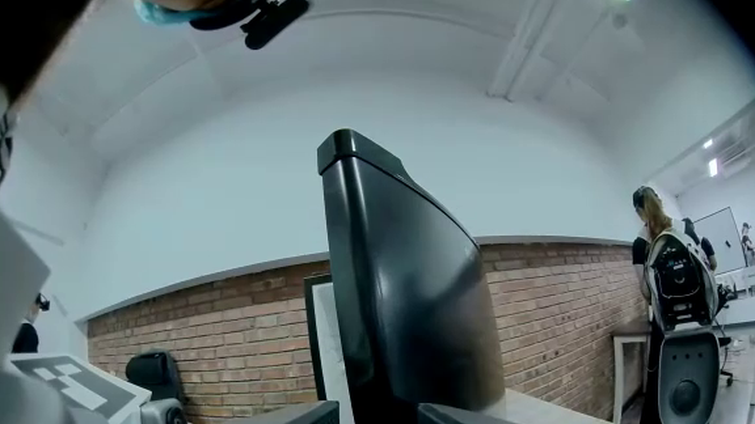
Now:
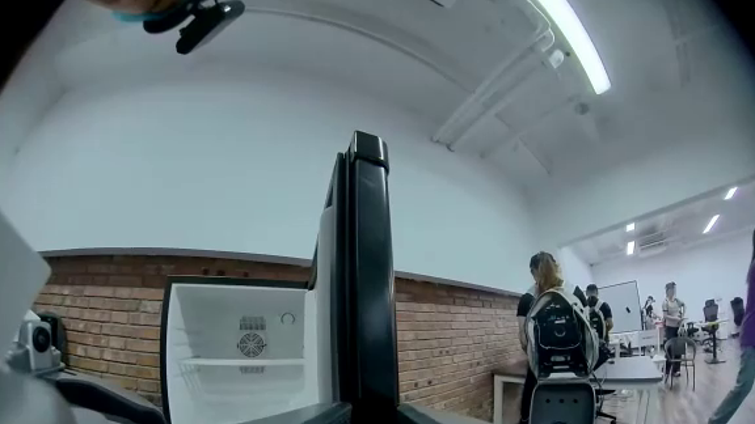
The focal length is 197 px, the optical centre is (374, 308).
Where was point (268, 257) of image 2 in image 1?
hidden
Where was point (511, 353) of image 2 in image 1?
[625, 311]
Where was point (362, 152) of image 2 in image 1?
moved
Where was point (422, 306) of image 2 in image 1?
[537, 271]
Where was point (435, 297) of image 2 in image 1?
[547, 259]
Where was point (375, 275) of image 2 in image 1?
moved
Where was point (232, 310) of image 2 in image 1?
hidden
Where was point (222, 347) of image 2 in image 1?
hidden
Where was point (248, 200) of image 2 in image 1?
hidden
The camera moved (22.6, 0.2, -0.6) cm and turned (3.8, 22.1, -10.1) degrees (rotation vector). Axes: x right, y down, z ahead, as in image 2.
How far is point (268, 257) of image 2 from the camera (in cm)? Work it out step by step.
Same point in image 1: hidden, so can't triangulate
Depth ≈ 78.9 cm
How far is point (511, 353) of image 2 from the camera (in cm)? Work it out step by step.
Same point in image 1: (625, 311)
Lens distortion: too large to triangulate
Depth ≈ 163.7 cm
